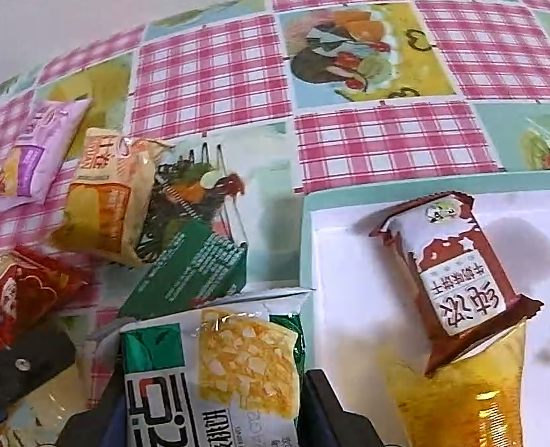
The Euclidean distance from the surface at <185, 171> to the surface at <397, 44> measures 190 mm.
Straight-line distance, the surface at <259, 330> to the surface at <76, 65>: 362 mm.
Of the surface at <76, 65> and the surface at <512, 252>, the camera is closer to the surface at <512, 252>.
